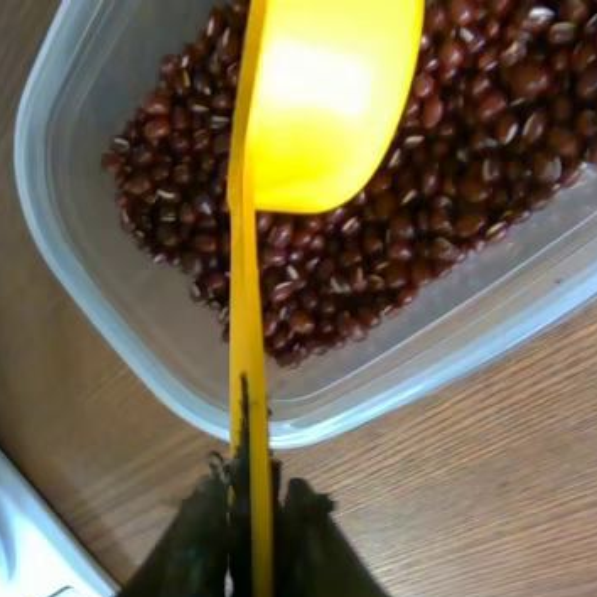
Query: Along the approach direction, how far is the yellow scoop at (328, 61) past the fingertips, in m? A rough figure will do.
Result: approx. 0.05 m
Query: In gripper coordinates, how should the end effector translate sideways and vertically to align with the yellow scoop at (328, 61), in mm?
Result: right: 14 mm, up: 70 mm
